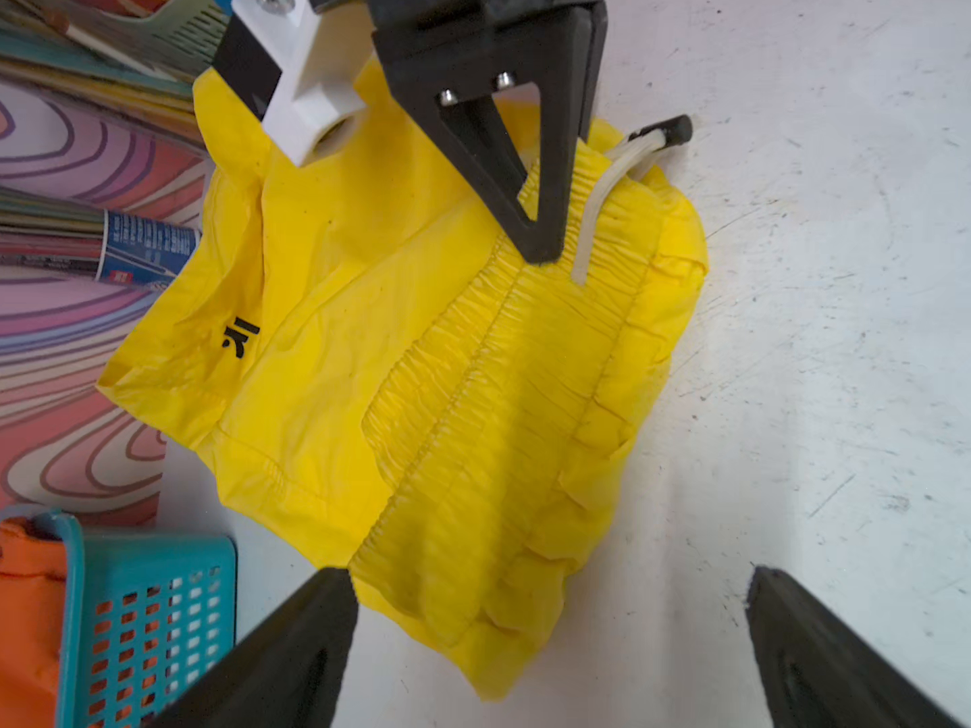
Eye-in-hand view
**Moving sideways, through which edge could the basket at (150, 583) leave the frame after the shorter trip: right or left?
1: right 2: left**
2

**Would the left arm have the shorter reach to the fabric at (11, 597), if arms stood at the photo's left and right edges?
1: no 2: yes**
2

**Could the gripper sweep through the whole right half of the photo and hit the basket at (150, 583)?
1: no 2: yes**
1

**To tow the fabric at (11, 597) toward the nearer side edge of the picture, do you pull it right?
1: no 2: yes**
1

